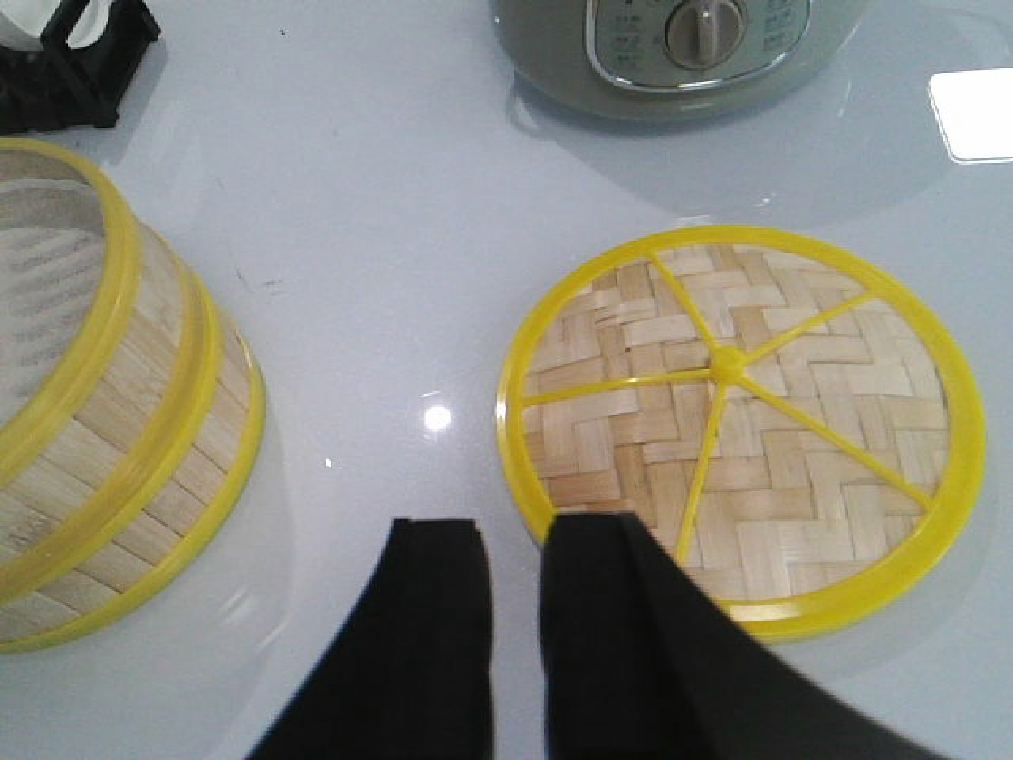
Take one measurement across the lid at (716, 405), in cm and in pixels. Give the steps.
Real size ≈ 22.0 cm
Edge pixels: (525, 320), (967, 518)
Size in the image = √((967 - 525)² + (518 - 320)²) = 484 px
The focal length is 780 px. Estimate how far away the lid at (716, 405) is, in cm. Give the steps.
Depth = focal length · real size / size in the image = 780 · 22.0 / 484 = 35.5 cm
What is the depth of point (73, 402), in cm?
30.4
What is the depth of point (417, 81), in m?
0.577
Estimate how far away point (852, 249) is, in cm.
43.4
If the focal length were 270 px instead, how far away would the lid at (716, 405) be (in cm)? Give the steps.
Depth = focal length · real size / size in the image = 270 · 22.0 / 484 = 12.3 cm
